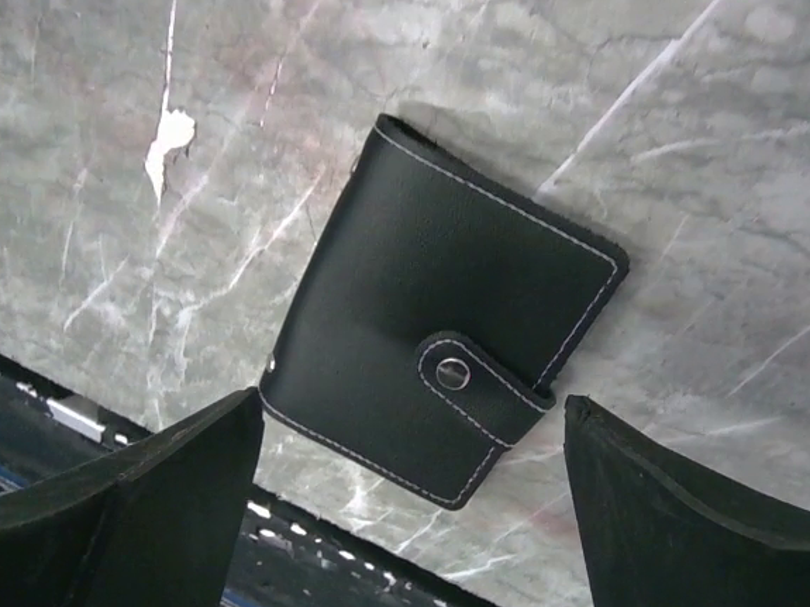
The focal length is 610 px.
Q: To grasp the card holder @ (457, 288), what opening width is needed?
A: Something like 0.079m.
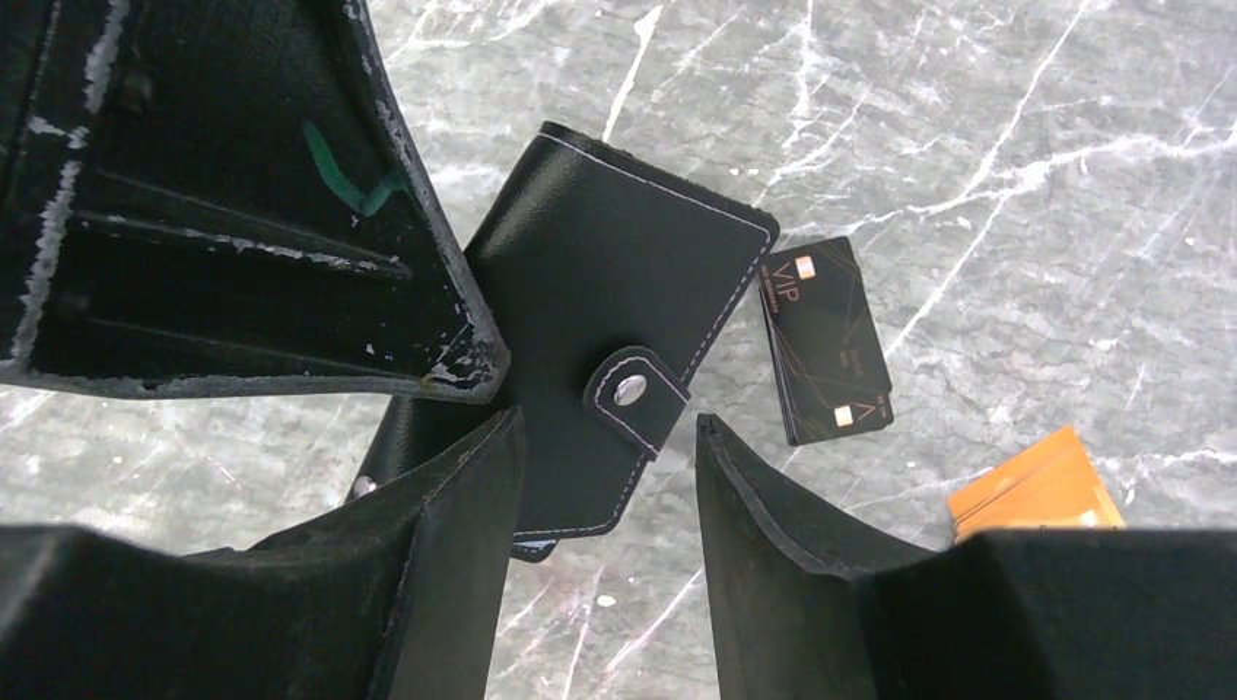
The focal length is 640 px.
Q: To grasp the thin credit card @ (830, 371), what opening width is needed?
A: Something like 0.057m.
